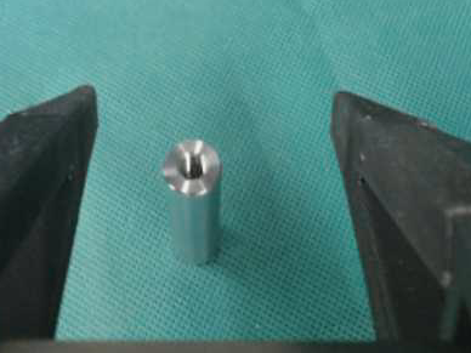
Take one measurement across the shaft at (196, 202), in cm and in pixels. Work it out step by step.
Actual size ≈ 1.1 cm
Edge pixels: (169, 202), (220, 202)
Size in pixels = 220 - 169 = 51 px
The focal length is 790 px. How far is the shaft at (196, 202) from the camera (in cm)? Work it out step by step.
Depth = focal length * actual size / size in pixels = 790 * 1.1 / 51 = 17.0 cm
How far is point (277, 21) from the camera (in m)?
0.232
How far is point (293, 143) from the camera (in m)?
0.213
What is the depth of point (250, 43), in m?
0.228
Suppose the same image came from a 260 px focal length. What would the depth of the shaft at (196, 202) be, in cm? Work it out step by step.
Depth = focal length * actual size / size in pixels = 260 * 1.1 / 51 = 5.6 cm
